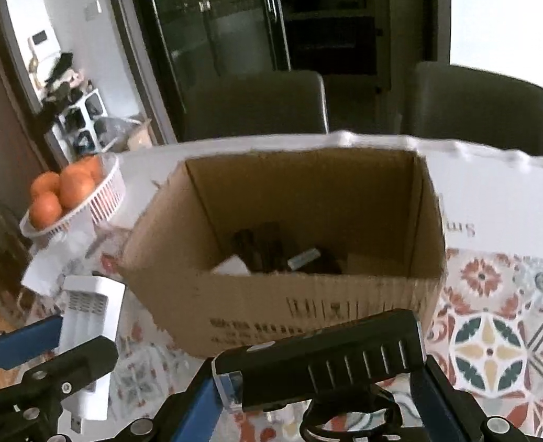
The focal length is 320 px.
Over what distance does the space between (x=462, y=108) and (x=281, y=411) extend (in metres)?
0.742

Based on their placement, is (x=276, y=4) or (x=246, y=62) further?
(x=246, y=62)

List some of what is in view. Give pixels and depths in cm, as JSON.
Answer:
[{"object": "black light", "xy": [324, 362], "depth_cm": 9.0}]

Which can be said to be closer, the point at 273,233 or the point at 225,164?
the point at 225,164

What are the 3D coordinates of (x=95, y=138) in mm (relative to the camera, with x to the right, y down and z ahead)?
(-1070, -535, 1706)

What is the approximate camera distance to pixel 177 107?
1.779m

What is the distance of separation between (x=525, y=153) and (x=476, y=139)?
0.132m

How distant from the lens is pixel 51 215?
483 millimetres

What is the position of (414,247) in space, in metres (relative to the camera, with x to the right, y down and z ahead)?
(0.134, 0.022, 0.283)

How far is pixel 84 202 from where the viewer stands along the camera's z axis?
19.91 inches

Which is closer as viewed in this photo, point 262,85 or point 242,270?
point 242,270

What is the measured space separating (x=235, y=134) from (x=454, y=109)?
0.523 m

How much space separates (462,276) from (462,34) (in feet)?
3.905

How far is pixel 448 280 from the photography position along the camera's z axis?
0.322m

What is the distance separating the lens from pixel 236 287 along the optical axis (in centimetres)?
19.8

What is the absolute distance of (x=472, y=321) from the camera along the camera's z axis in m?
0.277

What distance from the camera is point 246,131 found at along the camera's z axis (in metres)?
0.732

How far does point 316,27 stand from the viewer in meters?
2.545
